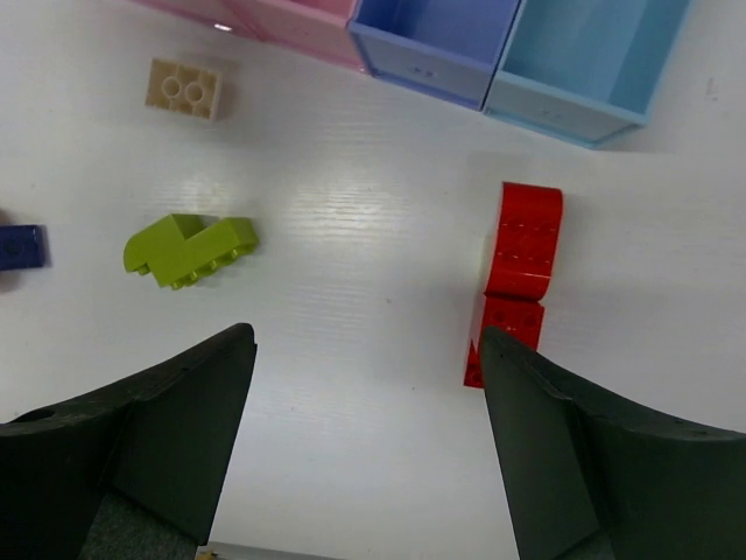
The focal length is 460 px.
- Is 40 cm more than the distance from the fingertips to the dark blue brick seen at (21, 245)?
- yes
